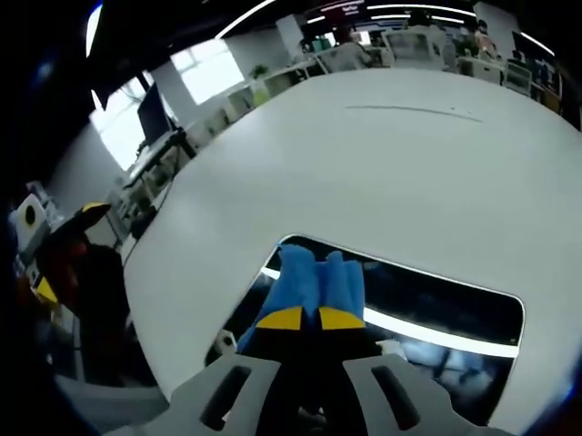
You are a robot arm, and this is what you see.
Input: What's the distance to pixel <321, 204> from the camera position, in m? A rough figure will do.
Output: I'd estimate 0.20 m.
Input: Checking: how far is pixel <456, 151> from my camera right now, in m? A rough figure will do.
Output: I'd estimate 0.18 m.
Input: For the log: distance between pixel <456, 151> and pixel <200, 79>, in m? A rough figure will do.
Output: 5.24 m
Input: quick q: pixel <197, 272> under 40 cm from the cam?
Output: yes
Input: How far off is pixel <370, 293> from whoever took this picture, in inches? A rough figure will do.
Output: Depth: 5 in.
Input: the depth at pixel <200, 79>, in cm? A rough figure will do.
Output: Roughly 320 cm from the viewpoint.
